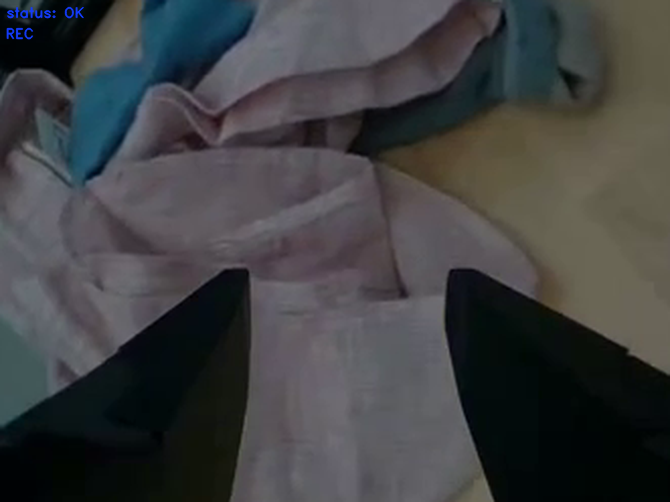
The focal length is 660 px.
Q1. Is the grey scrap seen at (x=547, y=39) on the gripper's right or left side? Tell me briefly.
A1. Right for the grey scrap seen at (x=547, y=39).

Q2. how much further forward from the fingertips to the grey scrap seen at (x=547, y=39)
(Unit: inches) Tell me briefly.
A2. The grey scrap seen at (x=547, y=39): 6.0 inches.

